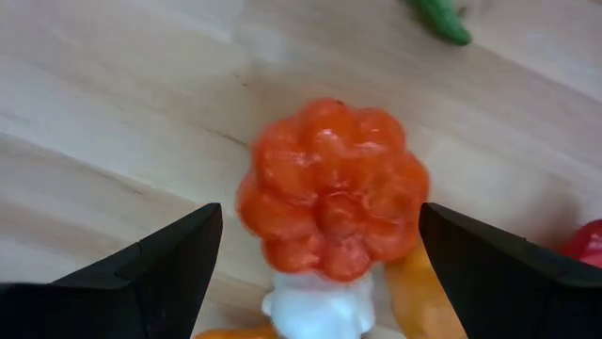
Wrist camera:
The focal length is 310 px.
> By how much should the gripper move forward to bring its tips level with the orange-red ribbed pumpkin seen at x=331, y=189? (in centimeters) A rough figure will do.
1 centimeter from the fingertips.
